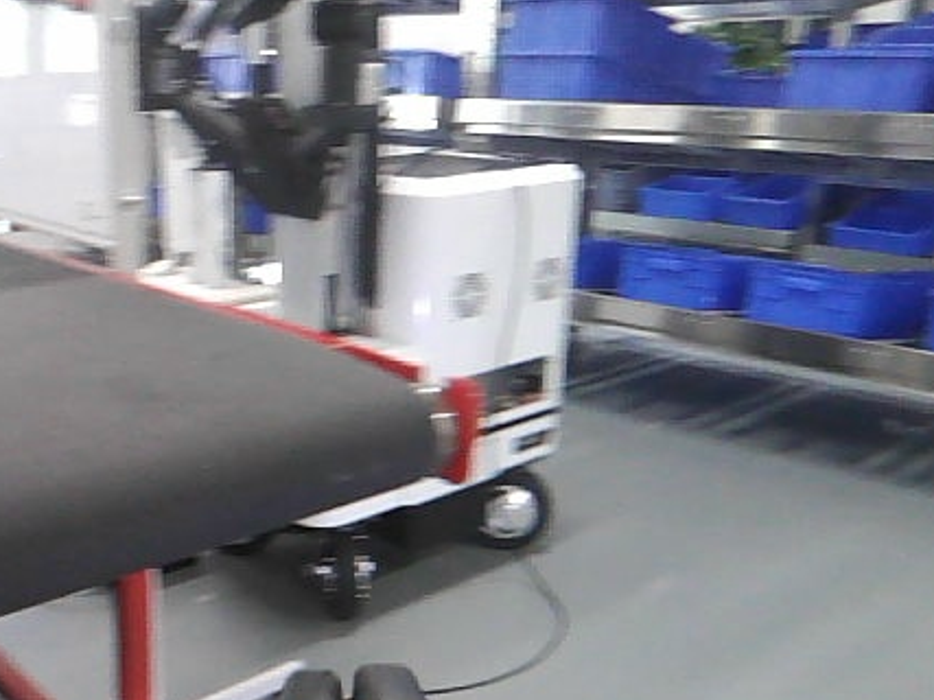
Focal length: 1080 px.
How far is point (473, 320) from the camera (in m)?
2.127
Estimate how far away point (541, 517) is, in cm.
244.1
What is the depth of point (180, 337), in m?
1.096
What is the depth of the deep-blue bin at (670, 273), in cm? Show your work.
True span ≈ 37.9 cm
Opposite edges: (619, 265), (744, 286)
Span in pixels = √((744 − 619)² + (286 − 265)²) = 127 px
Distance = focal length × true span / span in pixels = 1080 × 37.9 / 127 = 322.3 cm
